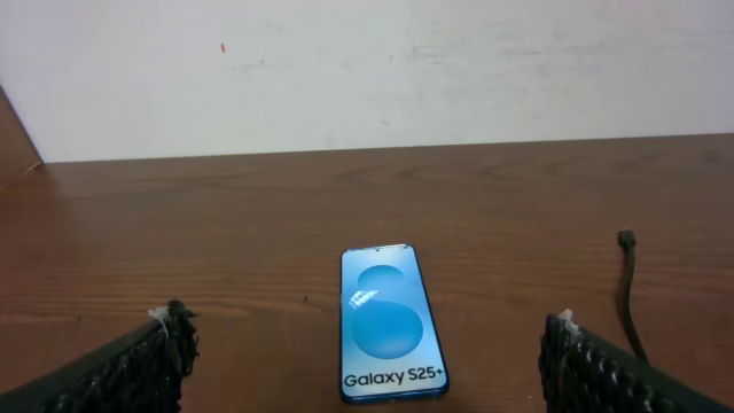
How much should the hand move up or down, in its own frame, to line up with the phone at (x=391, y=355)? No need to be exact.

Down by 0.14 meters.

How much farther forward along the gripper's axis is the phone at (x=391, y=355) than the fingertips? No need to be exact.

0.12 meters.

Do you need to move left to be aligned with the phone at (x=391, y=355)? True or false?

False.

